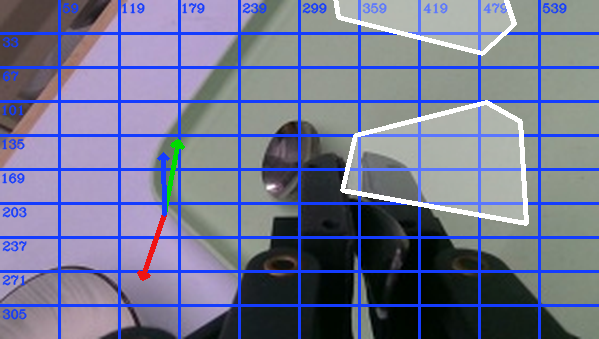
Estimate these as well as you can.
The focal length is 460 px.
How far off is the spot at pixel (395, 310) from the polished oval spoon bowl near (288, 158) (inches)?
Around 5.2 in
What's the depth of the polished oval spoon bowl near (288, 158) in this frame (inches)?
Around 8.1 in
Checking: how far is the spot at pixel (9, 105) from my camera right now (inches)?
Around 50.8 in
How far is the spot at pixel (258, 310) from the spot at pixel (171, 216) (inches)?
Around 7.0 in
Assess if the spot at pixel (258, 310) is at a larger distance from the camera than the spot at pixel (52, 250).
No
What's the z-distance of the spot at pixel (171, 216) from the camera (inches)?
Around 9.1 in
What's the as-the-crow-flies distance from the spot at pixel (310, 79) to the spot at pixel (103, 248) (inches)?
Around 6.1 in
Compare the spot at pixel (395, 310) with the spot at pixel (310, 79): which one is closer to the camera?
The spot at pixel (395, 310)
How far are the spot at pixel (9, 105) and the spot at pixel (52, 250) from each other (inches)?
Around 47.6 in
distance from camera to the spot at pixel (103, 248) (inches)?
Around 10.6 in
